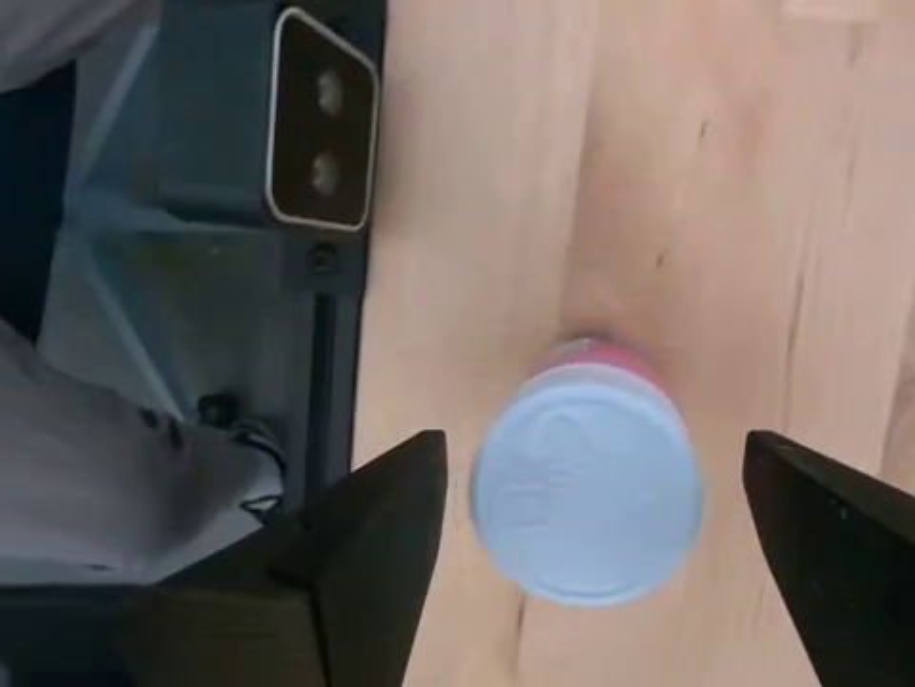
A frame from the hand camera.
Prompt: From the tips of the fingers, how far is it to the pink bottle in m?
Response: 0.018 meters

